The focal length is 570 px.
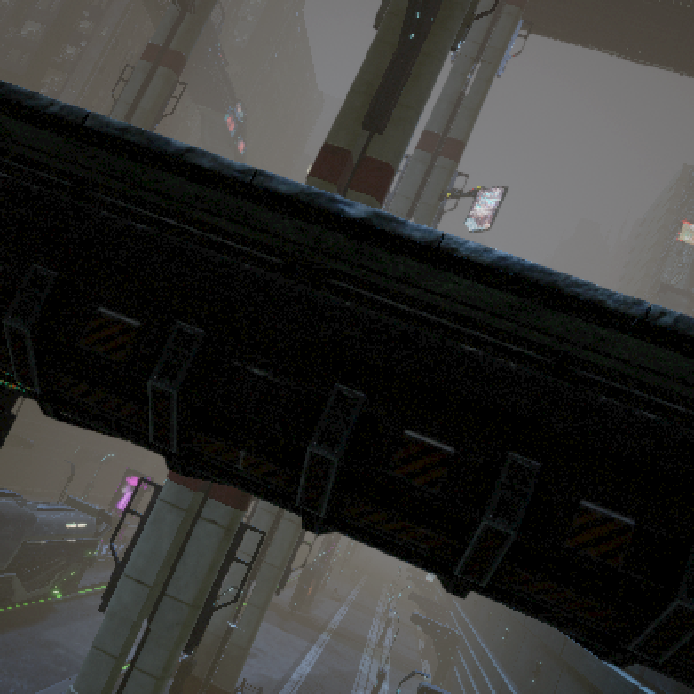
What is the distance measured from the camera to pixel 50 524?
97.5ft

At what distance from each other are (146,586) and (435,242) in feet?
42.8

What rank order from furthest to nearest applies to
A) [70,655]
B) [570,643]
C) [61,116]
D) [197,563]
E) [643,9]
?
[643,9]
[70,655]
[570,643]
[197,563]
[61,116]

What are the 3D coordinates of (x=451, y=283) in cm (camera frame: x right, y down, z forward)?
(74, -42, 407)

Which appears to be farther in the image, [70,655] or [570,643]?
[70,655]

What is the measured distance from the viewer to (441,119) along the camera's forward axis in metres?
29.1

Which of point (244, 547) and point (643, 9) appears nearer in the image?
point (244, 547)

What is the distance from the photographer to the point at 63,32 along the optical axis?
2312 inches

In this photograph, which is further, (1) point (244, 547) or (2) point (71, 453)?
(2) point (71, 453)

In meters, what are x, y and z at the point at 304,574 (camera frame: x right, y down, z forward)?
(-3.65, 19.49, 46.32)

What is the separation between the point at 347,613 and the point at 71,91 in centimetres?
5625

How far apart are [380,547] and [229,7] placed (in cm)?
8352

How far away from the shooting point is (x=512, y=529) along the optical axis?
3.75m

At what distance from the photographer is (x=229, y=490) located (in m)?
13.9

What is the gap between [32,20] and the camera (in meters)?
57.6

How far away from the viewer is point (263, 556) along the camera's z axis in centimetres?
2350

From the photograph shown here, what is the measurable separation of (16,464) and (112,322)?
53.0 metres

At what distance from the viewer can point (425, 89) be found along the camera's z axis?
55.6 ft

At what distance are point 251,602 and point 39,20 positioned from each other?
5876 cm

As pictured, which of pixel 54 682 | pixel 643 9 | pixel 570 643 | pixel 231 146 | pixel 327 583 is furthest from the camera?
pixel 327 583

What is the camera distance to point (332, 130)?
1675 centimetres

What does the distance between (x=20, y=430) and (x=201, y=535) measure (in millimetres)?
42214

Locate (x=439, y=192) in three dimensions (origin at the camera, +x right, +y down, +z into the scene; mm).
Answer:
(4378, -7099, 27976)
